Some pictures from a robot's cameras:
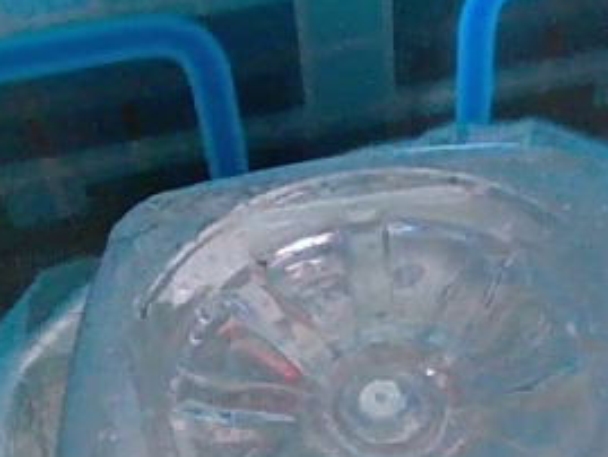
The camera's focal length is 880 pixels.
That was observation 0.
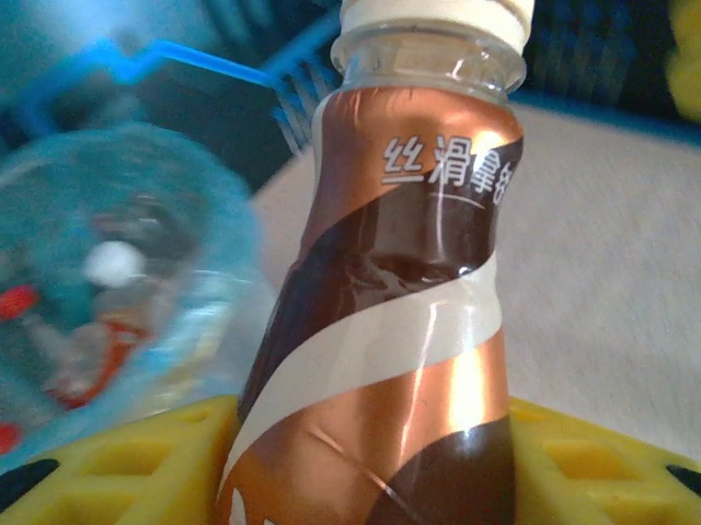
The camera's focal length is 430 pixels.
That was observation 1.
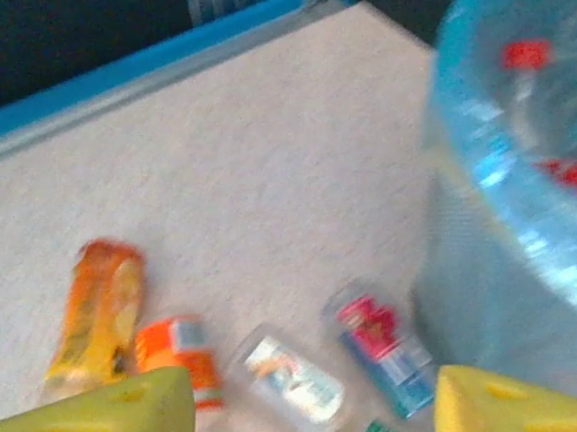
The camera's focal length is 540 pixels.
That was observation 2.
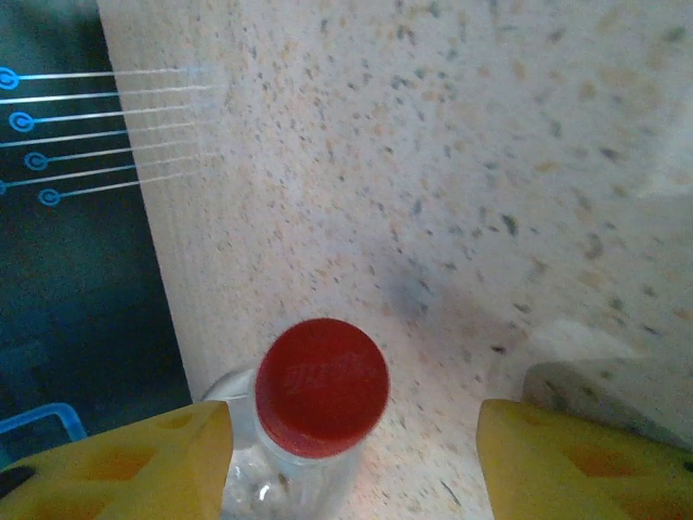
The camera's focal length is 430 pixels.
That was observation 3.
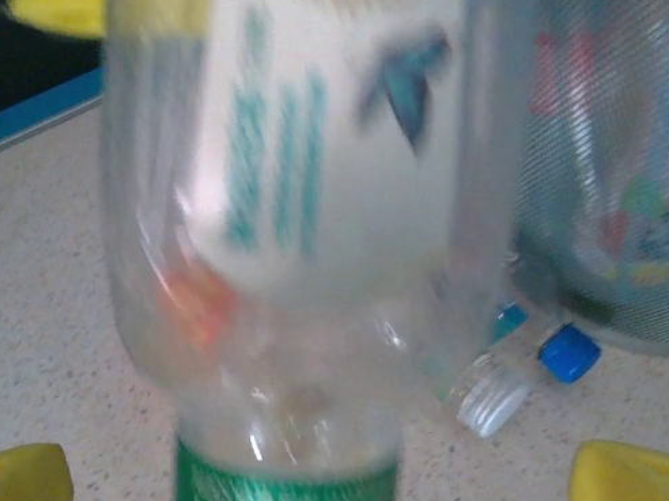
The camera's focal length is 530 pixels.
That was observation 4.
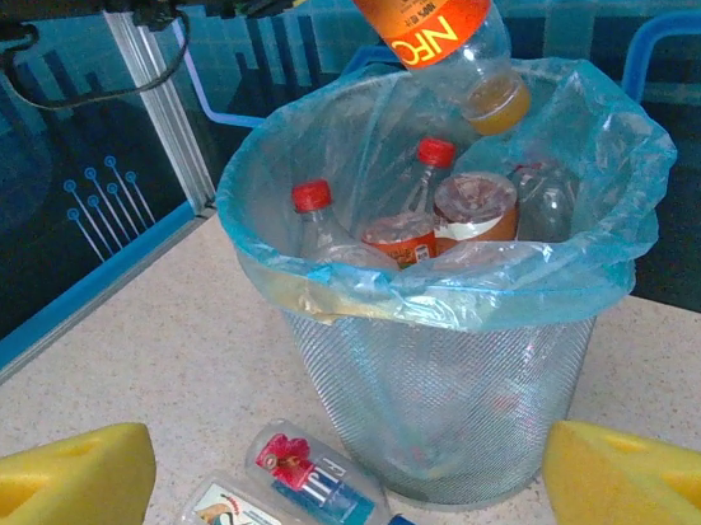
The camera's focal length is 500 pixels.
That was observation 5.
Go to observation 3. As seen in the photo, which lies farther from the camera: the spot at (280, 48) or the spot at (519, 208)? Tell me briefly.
The spot at (280, 48) is the farther one.
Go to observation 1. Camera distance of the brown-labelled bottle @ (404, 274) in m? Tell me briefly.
It's roughly 0.066 meters from the lens.
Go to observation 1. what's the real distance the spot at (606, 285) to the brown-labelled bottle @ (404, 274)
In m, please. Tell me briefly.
Estimated: 0.491 meters.
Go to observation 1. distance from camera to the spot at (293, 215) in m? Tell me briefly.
Close to 0.642 meters.
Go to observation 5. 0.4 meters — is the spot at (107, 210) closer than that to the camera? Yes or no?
no
